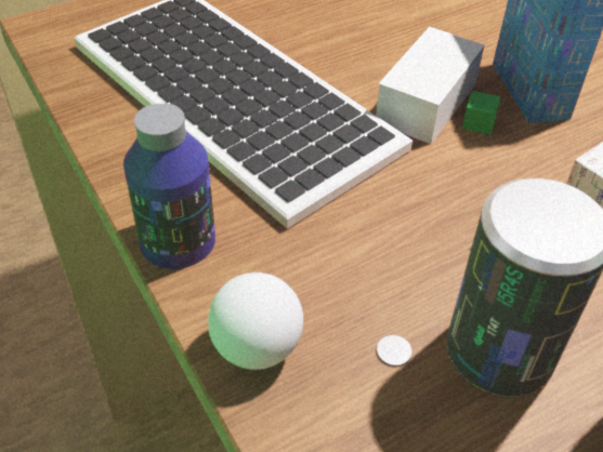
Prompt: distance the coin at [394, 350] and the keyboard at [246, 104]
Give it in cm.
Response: Around 24.7 cm.

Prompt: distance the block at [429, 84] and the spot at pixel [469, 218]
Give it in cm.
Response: Around 11.7 cm.

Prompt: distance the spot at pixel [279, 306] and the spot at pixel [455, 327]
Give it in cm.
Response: Around 10.5 cm.

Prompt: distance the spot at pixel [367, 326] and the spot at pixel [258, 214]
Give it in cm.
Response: Around 12.2 cm.

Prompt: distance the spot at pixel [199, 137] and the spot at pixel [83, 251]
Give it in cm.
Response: Around 54.2 cm.

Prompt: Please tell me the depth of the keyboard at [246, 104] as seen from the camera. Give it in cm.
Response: Somewhere near 60.3 cm.

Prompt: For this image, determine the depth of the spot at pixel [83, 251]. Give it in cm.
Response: Around 105.7 cm.

